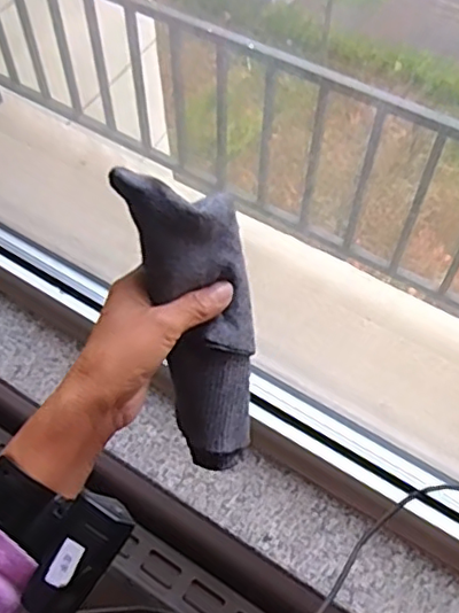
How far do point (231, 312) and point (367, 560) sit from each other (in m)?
0.378

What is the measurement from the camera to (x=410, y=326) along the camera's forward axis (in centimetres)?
89.6

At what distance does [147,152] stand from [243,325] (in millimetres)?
208

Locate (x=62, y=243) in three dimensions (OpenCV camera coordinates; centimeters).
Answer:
(-23.1, -8.5, 91.5)

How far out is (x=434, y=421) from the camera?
2.640 ft

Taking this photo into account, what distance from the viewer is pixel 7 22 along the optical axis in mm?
1852

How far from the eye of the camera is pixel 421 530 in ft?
2.306

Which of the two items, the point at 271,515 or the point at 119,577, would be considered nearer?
the point at 271,515

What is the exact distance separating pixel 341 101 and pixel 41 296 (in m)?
0.882

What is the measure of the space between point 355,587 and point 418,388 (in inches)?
10.30

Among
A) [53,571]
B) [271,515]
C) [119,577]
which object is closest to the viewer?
[53,571]

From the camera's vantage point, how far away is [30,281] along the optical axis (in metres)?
0.855

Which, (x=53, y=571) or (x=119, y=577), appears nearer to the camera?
(x=53, y=571)

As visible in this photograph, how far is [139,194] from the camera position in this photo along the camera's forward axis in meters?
0.403

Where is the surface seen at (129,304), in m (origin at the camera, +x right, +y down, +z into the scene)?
(-0.063, -0.001, 0.416)

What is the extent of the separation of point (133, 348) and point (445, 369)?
566mm

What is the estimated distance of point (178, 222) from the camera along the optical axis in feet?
1.326

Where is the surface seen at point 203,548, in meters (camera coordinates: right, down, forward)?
(-0.035, 0.314, 0.873)

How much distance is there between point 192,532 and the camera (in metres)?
0.877

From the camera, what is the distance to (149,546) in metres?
0.879

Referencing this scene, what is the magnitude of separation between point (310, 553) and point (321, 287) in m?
0.368

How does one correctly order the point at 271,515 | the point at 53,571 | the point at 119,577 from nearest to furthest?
the point at 53,571 < the point at 271,515 < the point at 119,577
